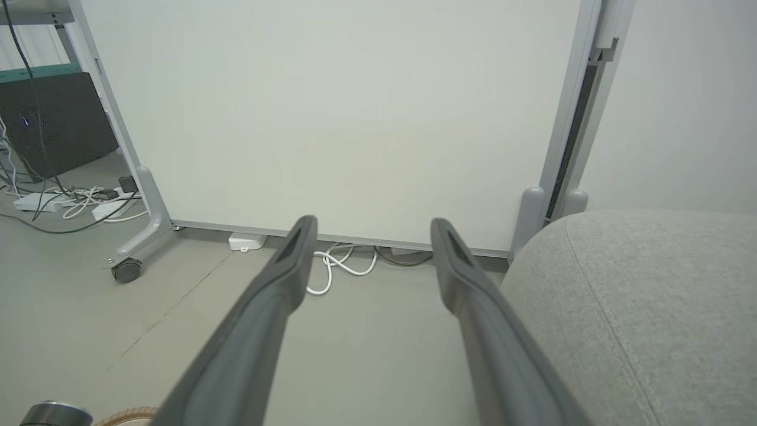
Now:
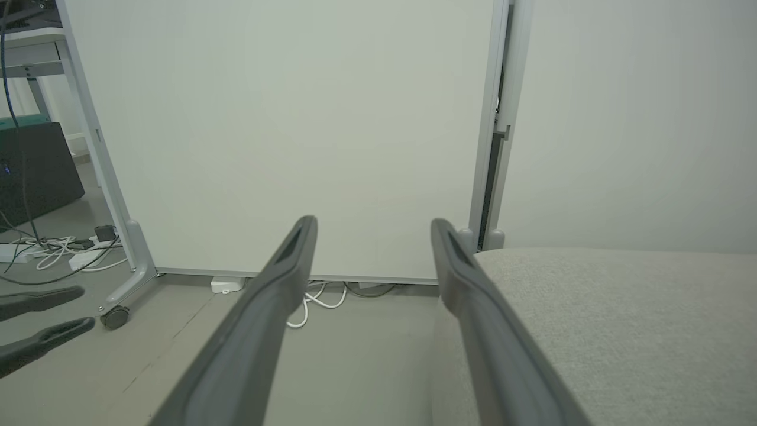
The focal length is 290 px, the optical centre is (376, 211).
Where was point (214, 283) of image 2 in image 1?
[232, 239]
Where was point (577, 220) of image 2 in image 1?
[690, 183]
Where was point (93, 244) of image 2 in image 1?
[118, 194]
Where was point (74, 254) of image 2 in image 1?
[98, 204]
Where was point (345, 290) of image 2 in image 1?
[376, 255]
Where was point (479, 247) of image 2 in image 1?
[548, 213]
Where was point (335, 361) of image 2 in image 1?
[360, 338]
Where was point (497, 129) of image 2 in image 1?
[596, 50]
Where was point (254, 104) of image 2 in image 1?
[266, 15]
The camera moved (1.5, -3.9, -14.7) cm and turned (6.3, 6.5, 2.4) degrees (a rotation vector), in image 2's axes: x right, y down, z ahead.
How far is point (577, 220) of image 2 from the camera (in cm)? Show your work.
Same point in image 1: (690, 183)
Lens distortion: too large to triangulate
Depth by eye ≈ 72.1 cm
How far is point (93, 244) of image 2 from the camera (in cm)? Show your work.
Same point in image 1: (118, 194)
Lens distortion: too large to triangulate
Depth by eye ≈ 114.1 cm
